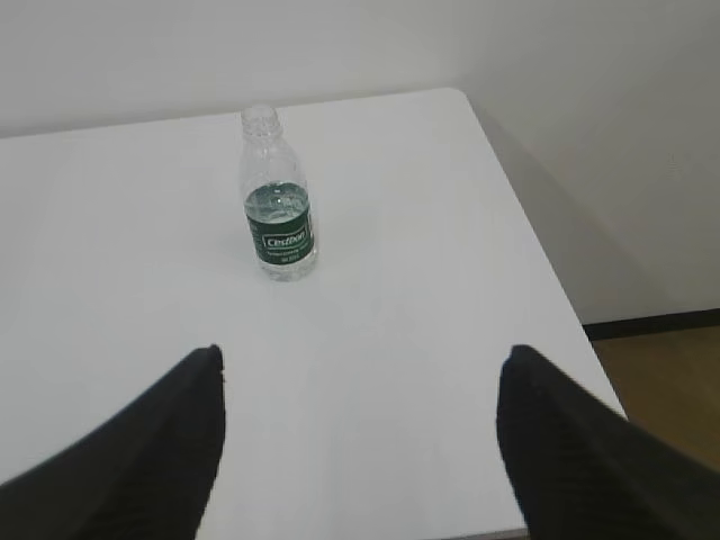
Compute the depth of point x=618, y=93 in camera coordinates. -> approximately 32.0 inches
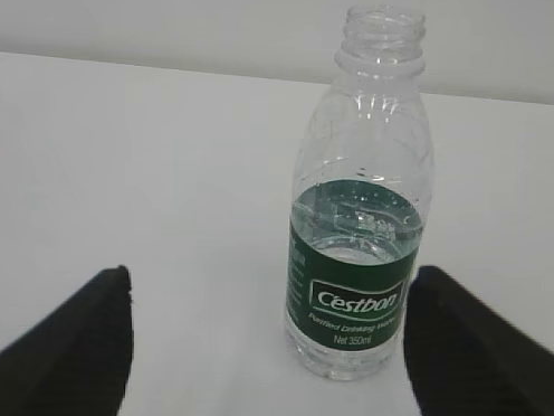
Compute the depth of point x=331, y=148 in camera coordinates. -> approximately 8.2 inches
